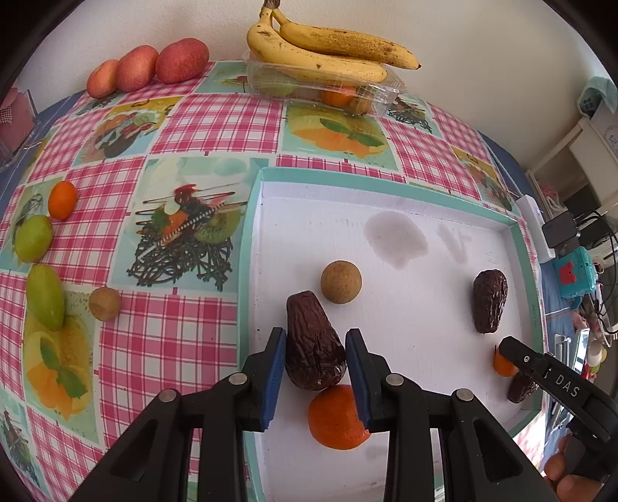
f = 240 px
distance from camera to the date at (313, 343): 0.110m
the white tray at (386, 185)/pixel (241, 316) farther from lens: the white tray at (386, 185)
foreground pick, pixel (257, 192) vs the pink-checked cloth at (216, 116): pixel (257, 192)
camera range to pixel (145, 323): 0.123m
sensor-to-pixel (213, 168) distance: 0.167m
